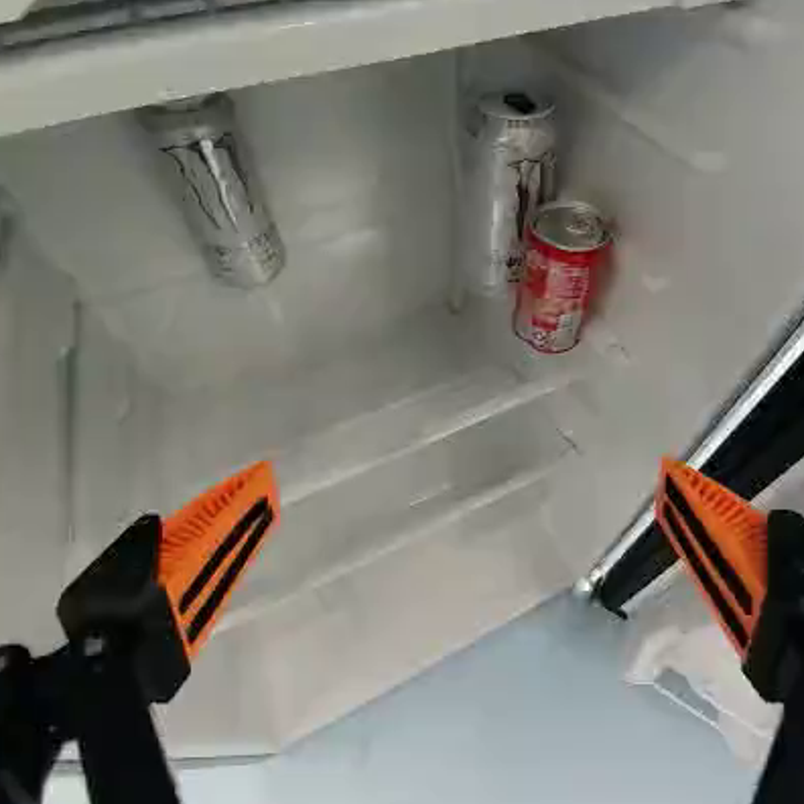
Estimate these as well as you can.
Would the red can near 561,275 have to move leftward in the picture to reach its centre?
yes
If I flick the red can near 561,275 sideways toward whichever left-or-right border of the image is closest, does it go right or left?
right
